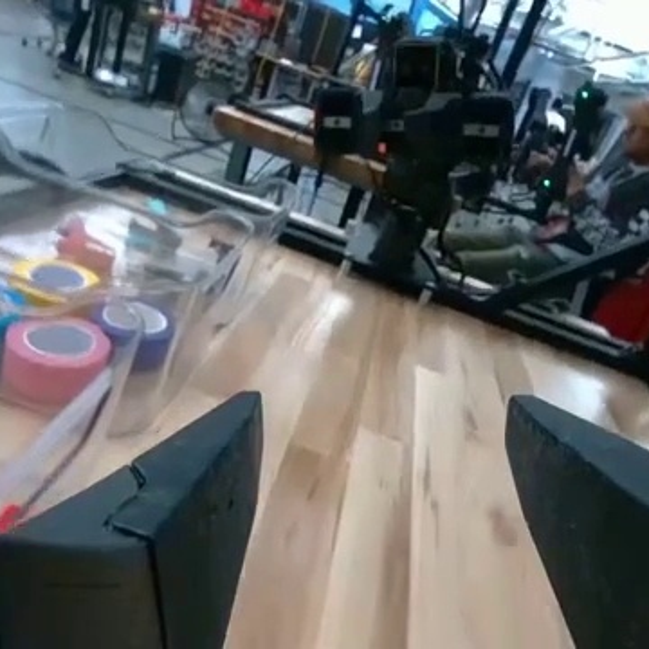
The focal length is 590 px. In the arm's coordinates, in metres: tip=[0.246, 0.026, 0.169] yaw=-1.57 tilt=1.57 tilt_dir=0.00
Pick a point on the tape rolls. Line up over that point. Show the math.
Tape rolls: pixel (27, 329)
Spot straight below the gripper: below the image
Offset right in the image ≈ -0.173 m
Offset up in the image ≈ 0.243 m
Image right, in the arm's axes = (cos(yaw), sin(yaw)) = (cos(-1.57), sin(-1.57)) = (0.001, -1.000)
Image up, in the arm's axes = (-sin(yaw), cos(yaw)) = (1.000, 0.001)
Move = offset right × image right + offset up × image up = -0.173 × (0.001, -1.000) + 0.243 × (1.000, 0.001) = (0.243, 0.173) m
Goal = tip + move = (0.246, 0.026) + (0.243, 0.173) = (0.489, 0.199) m
Distance to move = √(0.243² + 0.173²) = 0.298 m
Lined up already (within 0.02 m)? 0.298 ≥ 0.02, so no
